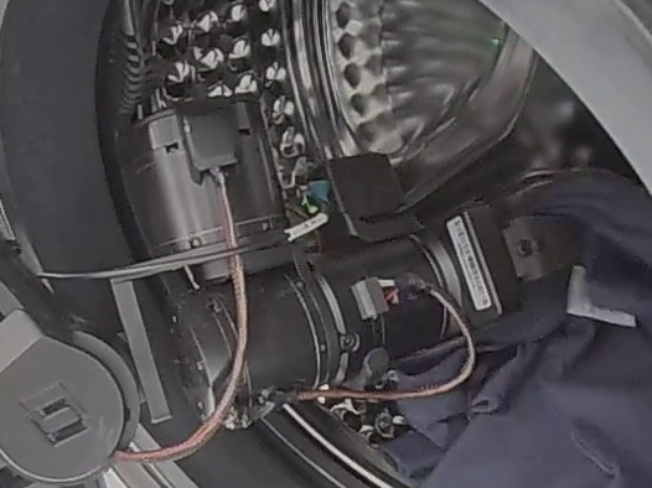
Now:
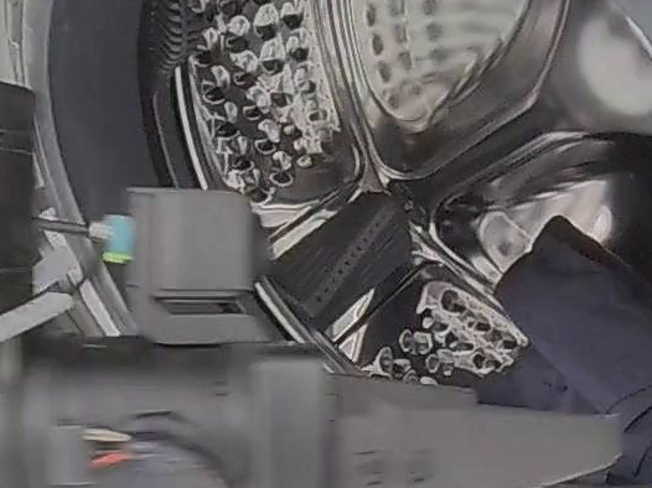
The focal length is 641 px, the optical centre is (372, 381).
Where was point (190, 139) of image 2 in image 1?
[153, 178]
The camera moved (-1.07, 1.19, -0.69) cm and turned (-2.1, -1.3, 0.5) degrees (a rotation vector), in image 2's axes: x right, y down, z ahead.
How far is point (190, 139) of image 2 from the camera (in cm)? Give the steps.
In image 1: (153, 178)
Lens distortion: too large to triangulate
Depth: about 30.9 cm
